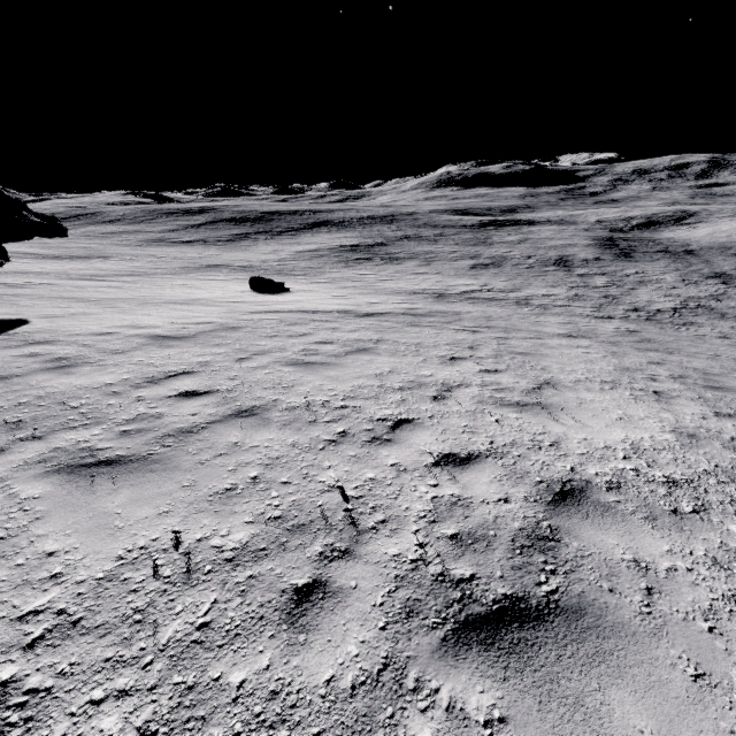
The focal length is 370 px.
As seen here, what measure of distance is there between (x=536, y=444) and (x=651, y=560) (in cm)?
187

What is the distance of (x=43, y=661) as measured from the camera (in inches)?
84.0

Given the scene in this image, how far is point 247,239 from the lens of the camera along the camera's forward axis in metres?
52.1

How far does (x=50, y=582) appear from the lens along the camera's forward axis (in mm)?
2607

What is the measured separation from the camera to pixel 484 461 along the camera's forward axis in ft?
14.2

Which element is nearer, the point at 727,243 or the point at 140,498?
the point at 140,498

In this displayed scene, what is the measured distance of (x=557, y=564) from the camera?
117 inches

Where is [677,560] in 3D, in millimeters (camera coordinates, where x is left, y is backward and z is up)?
(-2576, -3059, -1601)

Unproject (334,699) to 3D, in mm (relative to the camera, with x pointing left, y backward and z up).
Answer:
(187, -2029, -1830)

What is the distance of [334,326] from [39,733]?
1030 cm

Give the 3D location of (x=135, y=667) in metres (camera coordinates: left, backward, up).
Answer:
(1.35, -2.13, -1.73)

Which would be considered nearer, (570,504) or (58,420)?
(570,504)

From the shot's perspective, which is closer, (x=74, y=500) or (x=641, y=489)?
(x=74, y=500)

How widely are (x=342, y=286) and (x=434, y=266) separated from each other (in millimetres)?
14110

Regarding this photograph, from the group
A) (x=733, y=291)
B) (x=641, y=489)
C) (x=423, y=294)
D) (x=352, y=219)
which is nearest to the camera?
(x=641, y=489)

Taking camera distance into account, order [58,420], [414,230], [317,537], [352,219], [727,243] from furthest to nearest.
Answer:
[352,219]
[414,230]
[727,243]
[58,420]
[317,537]

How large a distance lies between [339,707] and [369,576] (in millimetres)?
840

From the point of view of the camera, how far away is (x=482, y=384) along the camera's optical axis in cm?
712

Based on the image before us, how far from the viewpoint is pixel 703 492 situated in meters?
3.96

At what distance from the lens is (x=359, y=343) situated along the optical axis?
962cm

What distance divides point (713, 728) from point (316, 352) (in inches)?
298

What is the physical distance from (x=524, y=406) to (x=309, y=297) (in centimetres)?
1403

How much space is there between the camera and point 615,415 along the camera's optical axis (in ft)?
19.7
